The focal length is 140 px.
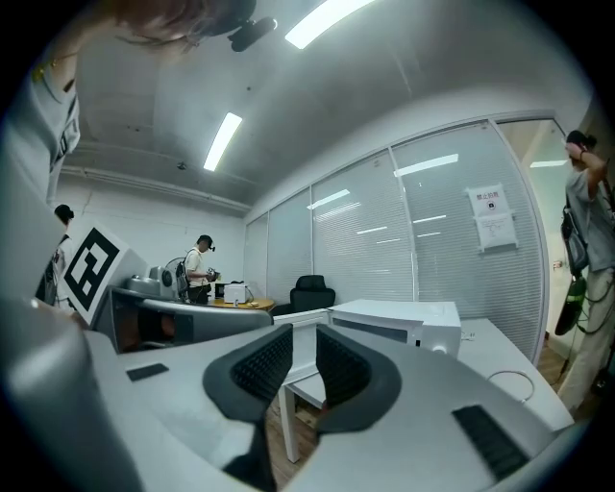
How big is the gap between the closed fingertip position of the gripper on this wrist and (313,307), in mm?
1411

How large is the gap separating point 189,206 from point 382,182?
3487 millimetres

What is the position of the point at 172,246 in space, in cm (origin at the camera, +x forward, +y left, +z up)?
(221.6, 263.1, 7.5)

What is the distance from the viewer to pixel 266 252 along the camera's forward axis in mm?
2499

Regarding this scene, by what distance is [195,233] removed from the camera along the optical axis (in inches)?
100.90

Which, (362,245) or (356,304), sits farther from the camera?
(362,245)

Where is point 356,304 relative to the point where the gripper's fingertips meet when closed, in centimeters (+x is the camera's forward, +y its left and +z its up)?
(48.3, -22.0, -18.1)

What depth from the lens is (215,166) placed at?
1882mm

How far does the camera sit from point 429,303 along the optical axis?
1.462 ft

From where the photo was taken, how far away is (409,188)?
104.3 cm

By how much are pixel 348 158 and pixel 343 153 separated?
4.88 inches

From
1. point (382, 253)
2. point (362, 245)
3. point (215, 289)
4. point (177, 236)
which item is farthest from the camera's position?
point (177, 236)

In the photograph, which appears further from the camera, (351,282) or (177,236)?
(177,236)

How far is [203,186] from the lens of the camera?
8.352 ft

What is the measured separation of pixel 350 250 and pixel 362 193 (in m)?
0.595

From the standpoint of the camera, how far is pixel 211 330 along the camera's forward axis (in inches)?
3.20

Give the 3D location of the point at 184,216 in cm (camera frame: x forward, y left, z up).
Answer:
(243.5, 254.0, 69.7)

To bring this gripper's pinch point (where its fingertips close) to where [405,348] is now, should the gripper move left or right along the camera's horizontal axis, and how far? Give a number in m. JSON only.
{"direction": "right", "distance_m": 0.060}

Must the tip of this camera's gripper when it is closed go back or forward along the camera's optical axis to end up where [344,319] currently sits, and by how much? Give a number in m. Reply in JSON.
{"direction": "forward", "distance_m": 0.368}

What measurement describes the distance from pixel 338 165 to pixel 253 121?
1.499 m

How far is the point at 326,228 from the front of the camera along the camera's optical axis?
1641 millimetres

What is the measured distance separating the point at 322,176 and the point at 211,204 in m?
2.611

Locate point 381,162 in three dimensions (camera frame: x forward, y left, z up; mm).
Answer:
(1249, -743, 888)

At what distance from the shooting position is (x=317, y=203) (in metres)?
1.783

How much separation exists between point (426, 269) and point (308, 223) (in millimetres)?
1375

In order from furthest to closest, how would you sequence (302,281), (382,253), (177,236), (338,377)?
(177,236)
(302,281)
(382,253)
(338,377)

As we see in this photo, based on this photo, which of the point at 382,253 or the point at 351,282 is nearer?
the point at 382,253
